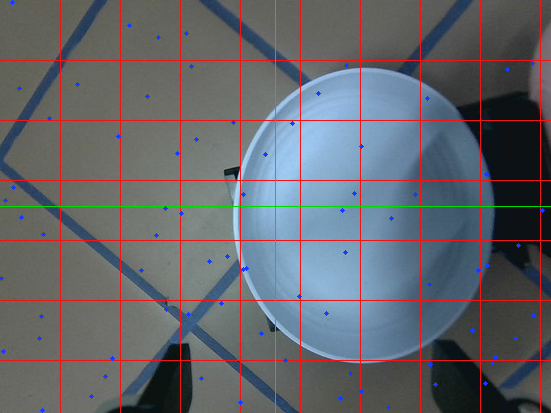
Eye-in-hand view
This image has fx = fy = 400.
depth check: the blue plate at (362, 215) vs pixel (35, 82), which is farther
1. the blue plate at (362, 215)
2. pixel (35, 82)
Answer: 2. pixel (35, 82)
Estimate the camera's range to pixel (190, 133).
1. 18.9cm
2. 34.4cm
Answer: 2. 34.4cm
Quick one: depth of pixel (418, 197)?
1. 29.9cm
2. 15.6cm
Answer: 1. 29.9cm
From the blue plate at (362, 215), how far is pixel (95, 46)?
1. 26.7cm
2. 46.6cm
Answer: 1. 26.7cm
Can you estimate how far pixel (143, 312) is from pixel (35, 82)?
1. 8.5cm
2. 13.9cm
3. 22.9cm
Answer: 3. 22.9cm
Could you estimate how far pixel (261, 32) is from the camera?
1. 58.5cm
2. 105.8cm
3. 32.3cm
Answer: 3. 32.3cm
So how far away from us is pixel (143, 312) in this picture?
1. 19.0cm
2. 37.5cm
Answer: 2. 37.5cm
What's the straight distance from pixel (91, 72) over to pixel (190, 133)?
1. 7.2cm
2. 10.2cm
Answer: 2. 10.2cm
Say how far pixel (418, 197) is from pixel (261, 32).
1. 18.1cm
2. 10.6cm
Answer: 1. 18.1cm
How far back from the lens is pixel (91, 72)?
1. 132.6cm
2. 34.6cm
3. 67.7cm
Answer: 2. 34.6cm
